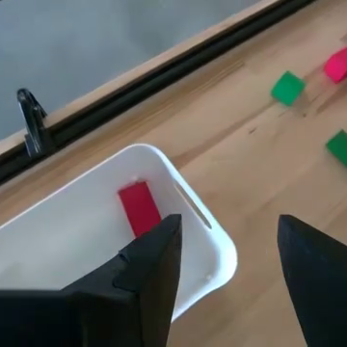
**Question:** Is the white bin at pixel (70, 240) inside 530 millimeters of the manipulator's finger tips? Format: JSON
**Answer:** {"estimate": true}

